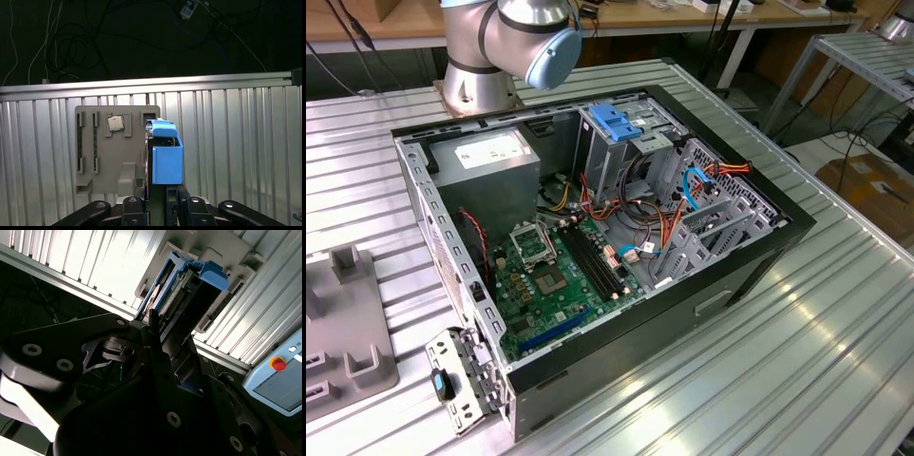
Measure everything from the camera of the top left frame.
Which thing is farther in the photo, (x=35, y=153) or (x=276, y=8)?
(x=276, y=8)

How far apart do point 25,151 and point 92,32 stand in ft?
3.378

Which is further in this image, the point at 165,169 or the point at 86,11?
the point at 86,11

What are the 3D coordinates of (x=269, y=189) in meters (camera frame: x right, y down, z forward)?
(0.313, 0.197, 0.489)

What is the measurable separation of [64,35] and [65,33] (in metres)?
0.018

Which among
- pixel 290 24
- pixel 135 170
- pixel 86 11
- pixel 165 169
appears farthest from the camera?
pixel 290 24

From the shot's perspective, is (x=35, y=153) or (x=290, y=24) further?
(x=290, y=24)

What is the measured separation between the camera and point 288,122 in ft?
1.599

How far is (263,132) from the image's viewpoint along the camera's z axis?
1.589ft

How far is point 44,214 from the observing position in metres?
0.462

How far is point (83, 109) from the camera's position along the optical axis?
44.8 centimetres

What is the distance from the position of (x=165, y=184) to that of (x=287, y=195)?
21.14 inches

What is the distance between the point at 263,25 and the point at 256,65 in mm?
285

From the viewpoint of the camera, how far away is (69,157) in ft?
1.512

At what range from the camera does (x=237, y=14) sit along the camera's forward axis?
1.301 metres

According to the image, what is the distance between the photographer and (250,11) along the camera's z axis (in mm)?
1305

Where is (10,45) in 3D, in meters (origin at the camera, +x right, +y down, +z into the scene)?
(-0.946, -0.474, 1.242)

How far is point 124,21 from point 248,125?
110.6 centimetres

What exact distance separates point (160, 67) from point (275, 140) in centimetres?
92.7

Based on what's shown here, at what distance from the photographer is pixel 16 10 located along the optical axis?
1.236 meters

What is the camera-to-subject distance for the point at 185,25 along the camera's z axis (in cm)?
127.8

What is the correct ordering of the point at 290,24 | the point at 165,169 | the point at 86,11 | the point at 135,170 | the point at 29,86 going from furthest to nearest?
the point at 290,24 > the point at 86,11 > the point at 29,86 > the point at 135,170 > the point at 165,169

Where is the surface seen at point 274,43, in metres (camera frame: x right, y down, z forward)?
(0.883, -0.517, 1.322)
